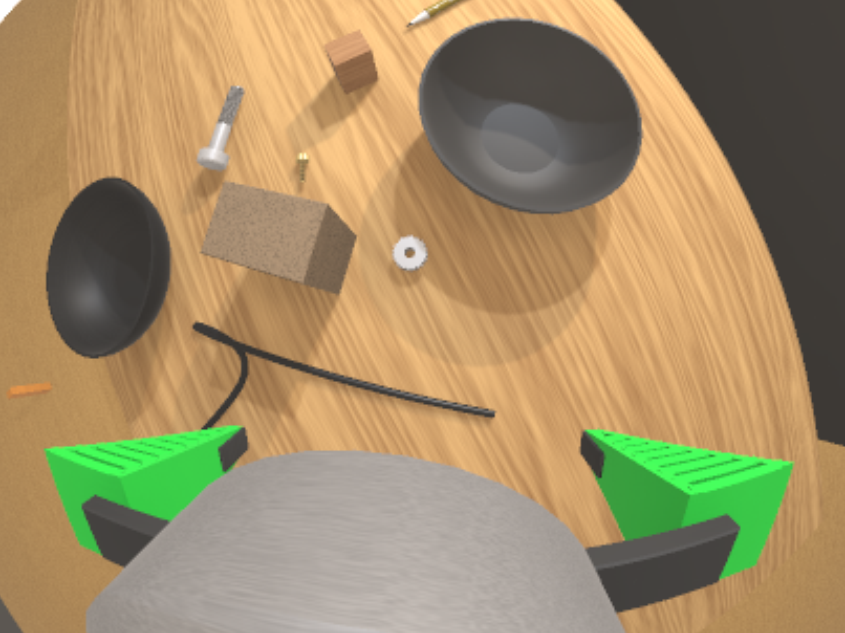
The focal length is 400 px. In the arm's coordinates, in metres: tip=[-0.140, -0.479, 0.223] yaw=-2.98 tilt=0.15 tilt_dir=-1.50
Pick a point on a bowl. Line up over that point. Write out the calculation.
Bowl: pixel (529, 116)
Where the gripper would land: (425, 371)
Gap right in the image ≈ 0.094 m
Gap up in the image ≈ 0.219 m
Image right, in the arm's axes = (cos(yaw), sin(yaw)) = (cos(-2.98), sin(-2.98)) = (-0.987, -0.161)
Image up, in the arm's axes = (-sin(yaw), cos(yaw)) = (0.161, -0.987)
Move = gap right * image right + gap up * image up = 0.094 * (-0.987, -0.161) + 0.219 * (0.161, -0.987) = (-0.058, -0.231) m
Goal = tip + move = (-0.140, -0.479) + (-0.058, -0.231) = (-0.198, -0.710) m
Length of the move = sqrt((-0.058)^2 + (-0.231)^2) = 0.238 m
Lined up before the move (within 0.02 m)? 0.238 >= 0.02, so no
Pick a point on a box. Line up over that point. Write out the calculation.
Box: pixel (279, 235)
Where the gripper would land: (425, 371)
Gap right in the image ≈ -0.084 m
Gap up in the image ≈ 0.091 m
Image right, in the arm's axes = (cos(yaw), sin(yaw)) = (cos(-2.98), sin(-2.98)) = (-0.987, -0.161)
Image up, in the arm's axes = (-sin(yaw), cos(yaw)) = (0.161, -0.987)
Move = gap right * image right + gap up * image up = -0.084 * (-0.987, -0.161) + 0.091 * (0.161, -0.987) = (0.098, -0.076) m
Goal = tip + move = (-0.140, -0.479) + (0.098, -0.076) = (-0.042, -0.555) m
Length of the move = sqrt(0.098^2 + (-0.076)^2) = 0.124 m
Lined up before the move (within 0.02 m)? 0.124 >= 0.02, so no
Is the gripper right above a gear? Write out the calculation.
Gear: pixel (405, 248)
Where the gripper would land: (425, 371)
Gap right in the image ≈ -0.014 m
Gap up in the image ≈ 0.095 m
Image right, in the arm's axes = (cos(yaw), sin(yaw)) = (cos(-2.98), sin(-2.98)) = (-0.987, -0.161)
Image up, in the arm's axes = (-sin(yaw), cos(yaw)) = (0.161, -0.987)
Move = gap right * image right + gap up * image up = -0.014 * (-0.987, -0.161) + 0.095 * (0.161, -0.987) = (0.029, -0.092) m
Goal = tip + move = (-0.140, -0.479) + (0.029, -0.092) = (-0.111, -0.571) m
Length of the move = sqrt(0.029^2 + (-0.092)^2) = 0.096 m
Lined up (within 0.02 m)? 0.096 >= 0.02, so no
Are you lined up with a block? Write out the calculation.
Block: pixel (353, 61)
Where the gripper would land: (425, 371)
Gap right in the image ≈ -0.058 m
Gap up in the image ≈ 0.254 m
Image right, in the arm's axes = (cos(yaw), sin(yaw)) = (cos(-2.98), sin(-2.98)) = (-0.987, -0.161)
Image up, in the arm's axes = (-sin(yaw), cos(yaw)) = (0.161, -0.987)
Move = gap right * image right + gap up * image up = -0.058 * (-0.987, -0.161) + 0.254 * (0.161, -0.987) = (0.098, -0.241) m
Goal = tip + move = (-0.140, -0.479) + (0.098, -0.241) = (-0.042, -0.720) m
Length of the move = sqrt(0.098^2 + (-0.241)^2) = 0.260 m
Lined up (within 0.02 m)? 0.260 >= 0.02, so no
